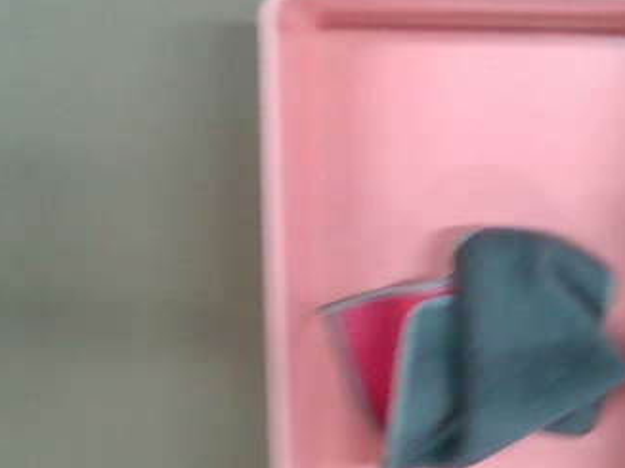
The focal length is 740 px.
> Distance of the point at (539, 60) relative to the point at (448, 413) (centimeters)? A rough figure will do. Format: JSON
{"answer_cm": 21}
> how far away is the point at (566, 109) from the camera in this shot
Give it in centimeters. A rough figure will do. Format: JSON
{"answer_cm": 41}
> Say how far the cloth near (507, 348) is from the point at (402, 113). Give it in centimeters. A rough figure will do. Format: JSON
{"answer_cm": 15}
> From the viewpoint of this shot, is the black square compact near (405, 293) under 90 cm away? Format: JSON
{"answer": null}
